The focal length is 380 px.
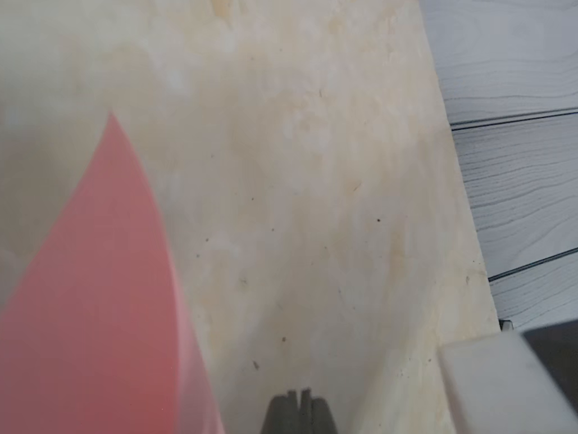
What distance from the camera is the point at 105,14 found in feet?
0.409

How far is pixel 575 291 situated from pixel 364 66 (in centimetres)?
45.5

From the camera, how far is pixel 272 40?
19.8 centimetres

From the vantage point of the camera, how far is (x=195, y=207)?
14.7cm

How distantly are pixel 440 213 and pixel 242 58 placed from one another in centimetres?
29.2

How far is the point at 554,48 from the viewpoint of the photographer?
431 millimetres

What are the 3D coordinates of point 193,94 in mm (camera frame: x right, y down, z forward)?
(-39, -47, 152)

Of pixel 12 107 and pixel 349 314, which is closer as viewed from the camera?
pixel 12 107

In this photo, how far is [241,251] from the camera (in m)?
0.164

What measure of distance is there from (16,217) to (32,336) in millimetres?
29

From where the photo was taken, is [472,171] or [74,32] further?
[472,171]

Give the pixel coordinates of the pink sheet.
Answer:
(97, 333)

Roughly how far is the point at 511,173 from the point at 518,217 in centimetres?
6.0

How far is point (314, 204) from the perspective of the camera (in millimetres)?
213

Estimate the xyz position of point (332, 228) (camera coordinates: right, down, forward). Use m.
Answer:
(0.026, 0.006, 0.225)

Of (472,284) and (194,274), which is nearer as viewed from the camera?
(194,274)

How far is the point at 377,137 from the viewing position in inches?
11.56

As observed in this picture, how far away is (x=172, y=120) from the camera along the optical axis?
0.142 meters
